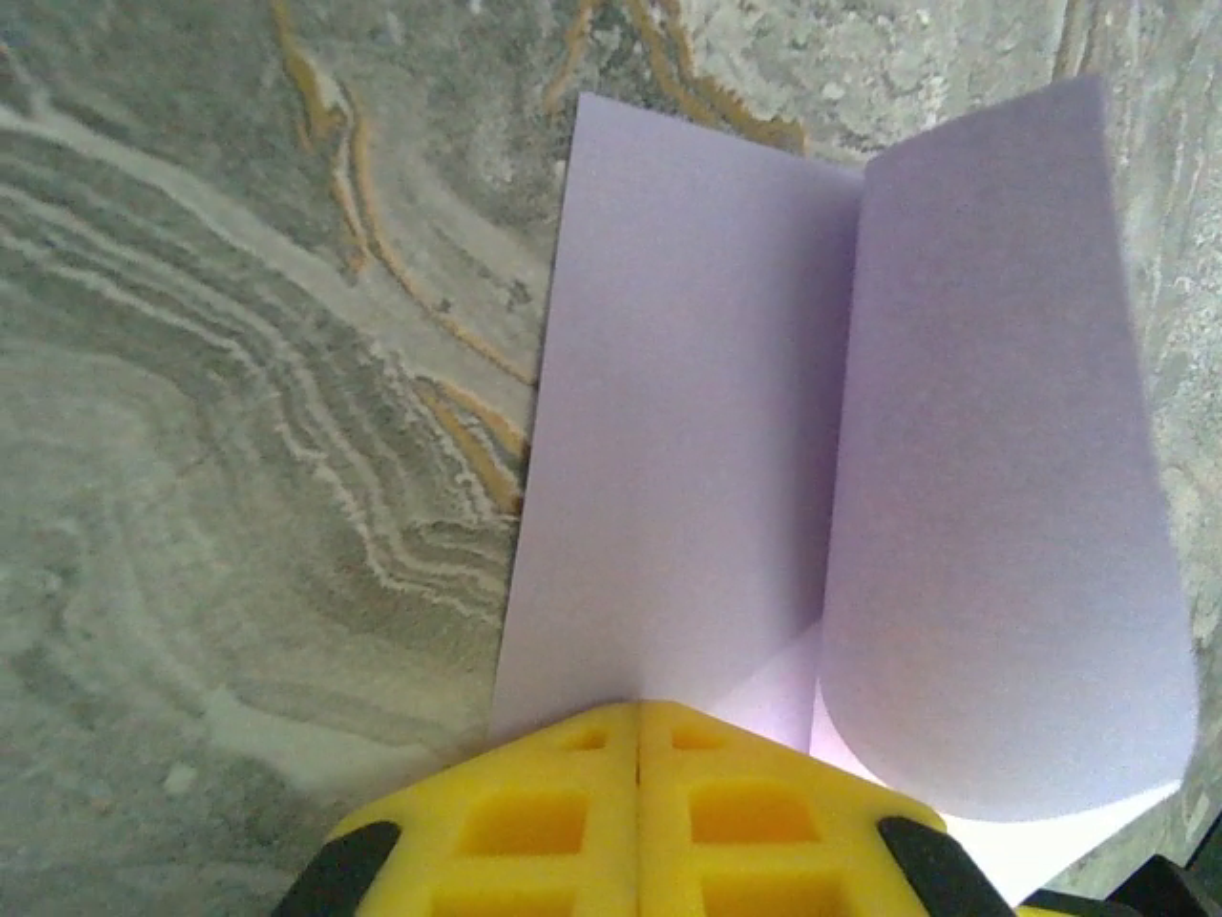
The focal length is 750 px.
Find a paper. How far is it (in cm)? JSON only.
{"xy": [1003, 660], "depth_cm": 6.6}
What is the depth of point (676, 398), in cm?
7.9
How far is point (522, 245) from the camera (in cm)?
6.5
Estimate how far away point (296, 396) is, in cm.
5.8
